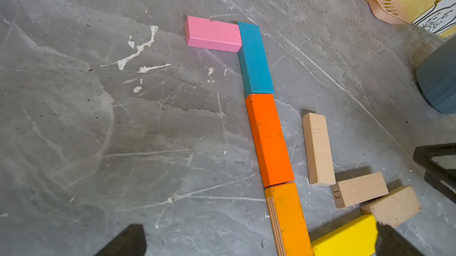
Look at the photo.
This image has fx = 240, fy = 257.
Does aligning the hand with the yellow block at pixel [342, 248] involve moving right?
yes
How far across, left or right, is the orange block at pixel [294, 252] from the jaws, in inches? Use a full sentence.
The TCP must translate sideways to align with the orange block at pixel [294, 252], by 1.3 inches right.
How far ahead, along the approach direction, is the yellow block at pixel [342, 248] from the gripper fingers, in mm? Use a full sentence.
Looking down the gripper's axis, the fingertips are behind the yellow block at pixel [342, 248] by 80 millimeters.
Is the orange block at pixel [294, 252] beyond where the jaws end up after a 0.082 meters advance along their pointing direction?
no
